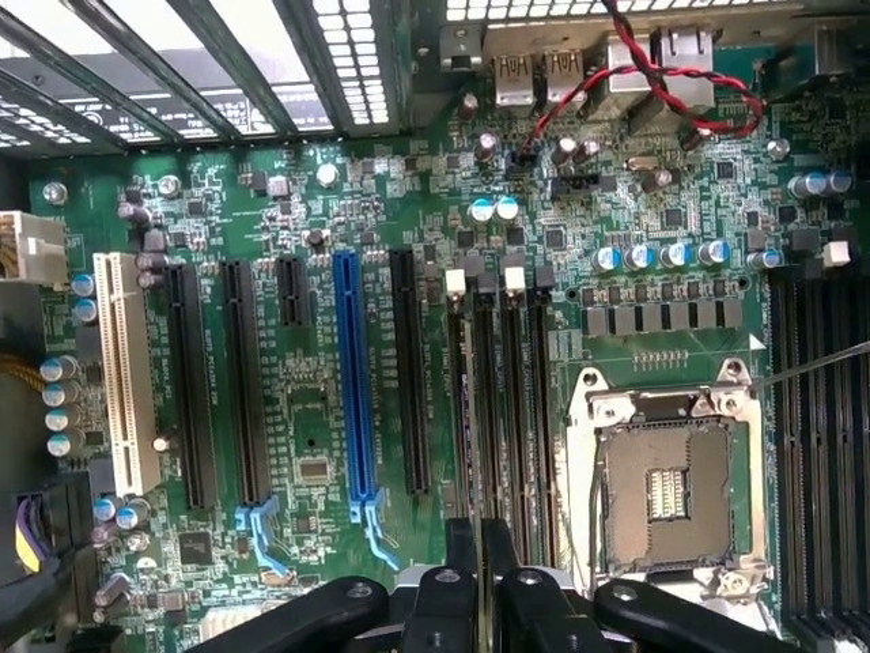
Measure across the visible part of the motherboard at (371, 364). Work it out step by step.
Real size ≈ 27.4 cm
Opposite edges: (44, 375), (781, 352)
Apparent size = √((781 − 44)² + (375 − 352)²) = 737 px
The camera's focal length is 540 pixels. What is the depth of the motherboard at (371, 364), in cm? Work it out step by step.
Depth = focal length × real size / apparent size = 540 × 27.4 / 737 = 20.1 cm
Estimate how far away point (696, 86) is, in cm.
17.1
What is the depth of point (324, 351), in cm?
20.2
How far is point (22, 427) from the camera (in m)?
0.19
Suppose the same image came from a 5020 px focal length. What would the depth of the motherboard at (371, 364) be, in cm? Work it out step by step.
Depth = focal length × real size / apparent size = 5020 × 27.4 / 737 = 186.6 cm
